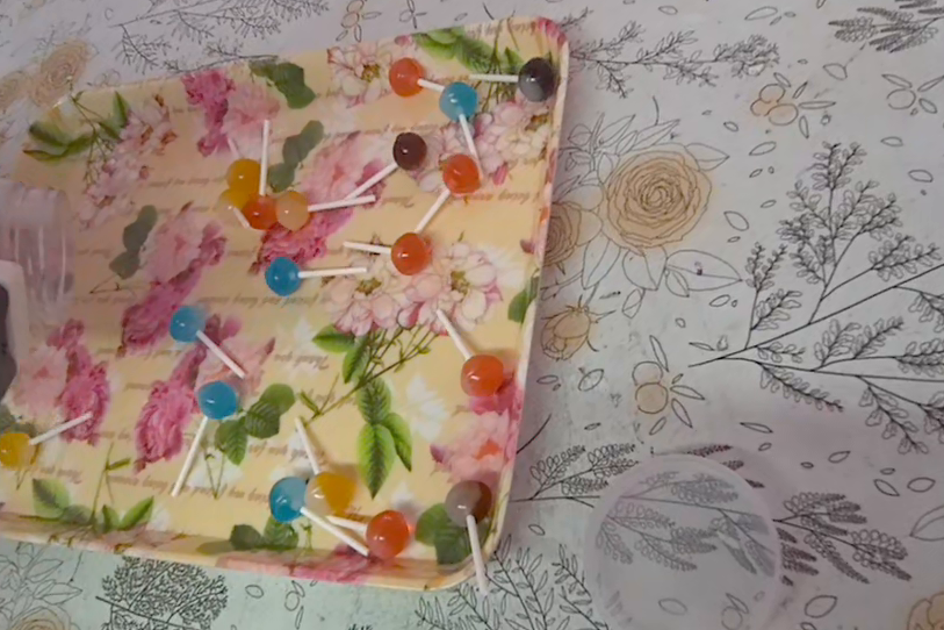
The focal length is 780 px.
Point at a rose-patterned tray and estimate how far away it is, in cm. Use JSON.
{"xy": [350, 360], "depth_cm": 30.0}
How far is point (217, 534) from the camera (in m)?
0.293
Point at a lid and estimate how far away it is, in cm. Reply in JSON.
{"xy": [683, 549], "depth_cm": 23.4}
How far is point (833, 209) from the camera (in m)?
0.258
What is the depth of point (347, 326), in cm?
30.6
